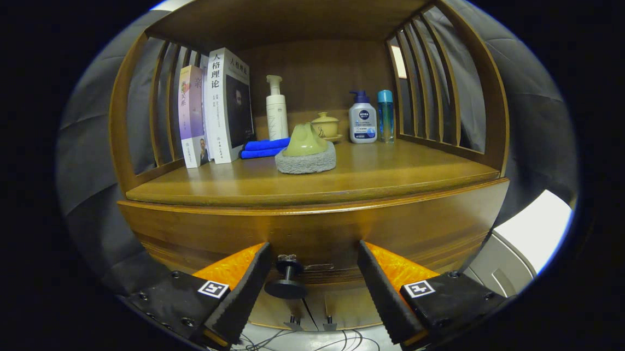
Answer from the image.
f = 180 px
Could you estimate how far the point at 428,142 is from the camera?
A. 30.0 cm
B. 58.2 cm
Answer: A
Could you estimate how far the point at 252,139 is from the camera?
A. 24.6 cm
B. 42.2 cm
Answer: B
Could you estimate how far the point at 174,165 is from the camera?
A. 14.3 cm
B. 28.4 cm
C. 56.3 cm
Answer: B
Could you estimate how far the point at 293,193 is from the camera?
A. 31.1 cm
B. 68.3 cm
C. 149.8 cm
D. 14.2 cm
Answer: D
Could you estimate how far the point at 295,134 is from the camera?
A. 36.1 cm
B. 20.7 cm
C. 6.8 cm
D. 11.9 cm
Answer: B
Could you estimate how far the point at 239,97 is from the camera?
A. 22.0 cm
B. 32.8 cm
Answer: B
